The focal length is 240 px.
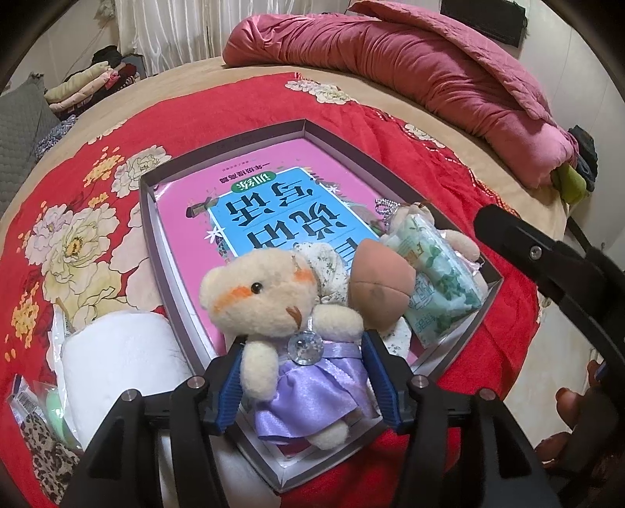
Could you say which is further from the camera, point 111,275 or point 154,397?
point 111,275

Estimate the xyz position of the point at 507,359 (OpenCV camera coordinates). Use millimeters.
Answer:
(167, 73, 142)

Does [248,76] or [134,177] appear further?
[248,76]

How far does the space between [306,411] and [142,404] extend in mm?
63

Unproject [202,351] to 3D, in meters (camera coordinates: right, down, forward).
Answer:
(-0.070, 0.051, 0.138)

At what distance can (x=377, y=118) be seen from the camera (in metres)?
0.349

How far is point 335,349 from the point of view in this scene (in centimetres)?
10.0

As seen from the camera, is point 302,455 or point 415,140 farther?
point 415,140

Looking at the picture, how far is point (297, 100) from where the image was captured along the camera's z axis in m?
0.387

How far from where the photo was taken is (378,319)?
127 mm

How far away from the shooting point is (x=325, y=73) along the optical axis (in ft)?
1.899

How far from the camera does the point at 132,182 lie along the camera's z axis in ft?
0.820

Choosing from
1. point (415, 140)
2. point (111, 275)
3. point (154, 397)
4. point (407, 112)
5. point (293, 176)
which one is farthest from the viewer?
point (407, 112)

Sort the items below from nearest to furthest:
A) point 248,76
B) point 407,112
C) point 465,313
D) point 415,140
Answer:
point 465,313
point 415,140
point 407,112
point 248,76

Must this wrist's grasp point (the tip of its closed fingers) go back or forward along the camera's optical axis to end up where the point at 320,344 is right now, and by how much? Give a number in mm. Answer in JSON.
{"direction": "back", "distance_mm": 31}

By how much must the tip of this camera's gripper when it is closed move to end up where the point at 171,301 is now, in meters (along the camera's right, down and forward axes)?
(-0.092, -0.016, 0.010)

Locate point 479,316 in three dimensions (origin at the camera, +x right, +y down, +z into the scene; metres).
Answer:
(0.123, 0.031, 0.141)

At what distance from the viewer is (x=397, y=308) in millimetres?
123

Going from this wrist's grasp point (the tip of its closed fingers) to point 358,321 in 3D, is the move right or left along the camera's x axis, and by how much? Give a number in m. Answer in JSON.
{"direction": "right", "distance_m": 0.023}

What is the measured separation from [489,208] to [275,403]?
0.415 ft

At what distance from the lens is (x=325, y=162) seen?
0.262 metres

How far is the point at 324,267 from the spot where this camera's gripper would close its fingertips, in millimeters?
44

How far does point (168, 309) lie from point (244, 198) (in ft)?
0.445

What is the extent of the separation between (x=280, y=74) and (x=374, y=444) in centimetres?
76.0

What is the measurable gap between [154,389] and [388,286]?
4.85 inches

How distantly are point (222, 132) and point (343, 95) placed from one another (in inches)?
11.43

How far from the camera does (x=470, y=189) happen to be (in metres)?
0.273
